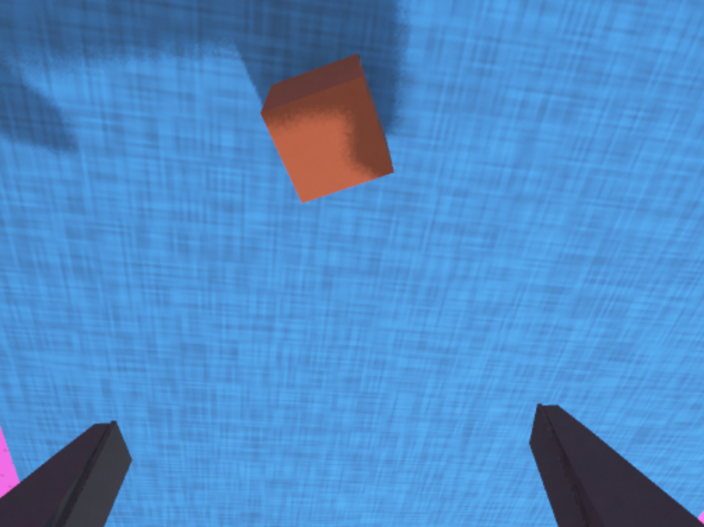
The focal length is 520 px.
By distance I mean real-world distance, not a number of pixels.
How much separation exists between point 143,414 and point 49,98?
0.160 m

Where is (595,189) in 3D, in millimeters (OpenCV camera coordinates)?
(98, -30, 203)

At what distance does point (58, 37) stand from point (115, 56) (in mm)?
18

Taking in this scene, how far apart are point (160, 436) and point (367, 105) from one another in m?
0.214

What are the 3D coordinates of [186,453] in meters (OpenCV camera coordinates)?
(-0.088, 0.103, 0.286)

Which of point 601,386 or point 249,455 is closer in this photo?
point 601,386

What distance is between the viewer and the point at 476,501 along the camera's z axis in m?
0.320

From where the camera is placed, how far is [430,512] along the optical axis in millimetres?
325

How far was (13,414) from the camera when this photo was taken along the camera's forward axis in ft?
0.870

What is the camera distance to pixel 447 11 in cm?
16.6

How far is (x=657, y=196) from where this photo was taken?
20.6 centimetres

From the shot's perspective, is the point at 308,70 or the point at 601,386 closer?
the point at 308,70

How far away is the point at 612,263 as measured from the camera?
0.224 metres

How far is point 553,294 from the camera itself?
23.2cm

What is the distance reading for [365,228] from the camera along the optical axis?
21.1 cm

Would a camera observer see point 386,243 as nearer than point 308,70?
No

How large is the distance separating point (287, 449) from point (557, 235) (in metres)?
0.181
